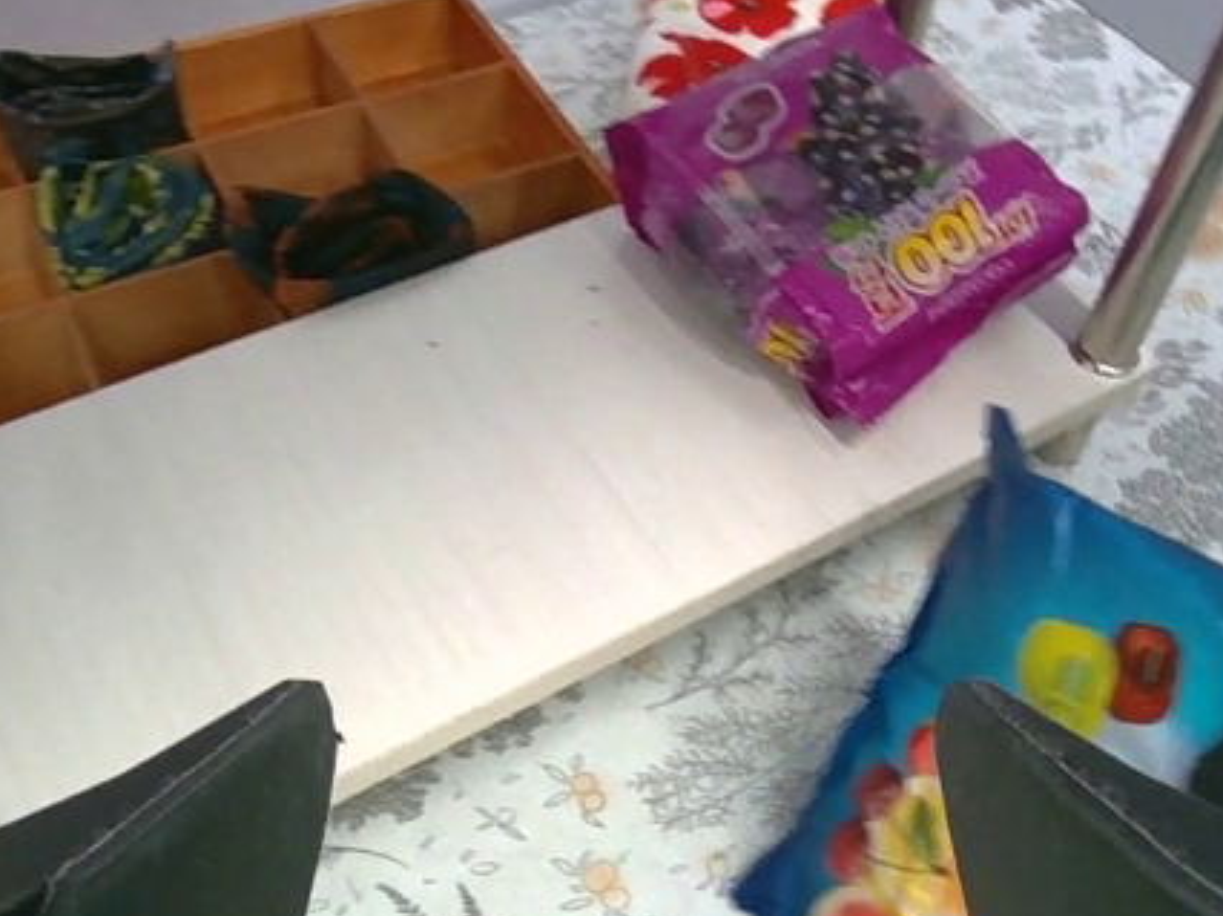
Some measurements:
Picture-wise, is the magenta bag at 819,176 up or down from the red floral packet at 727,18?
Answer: down
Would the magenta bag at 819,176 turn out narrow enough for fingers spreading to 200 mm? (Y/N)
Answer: Y
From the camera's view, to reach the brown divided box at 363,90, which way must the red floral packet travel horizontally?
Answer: left
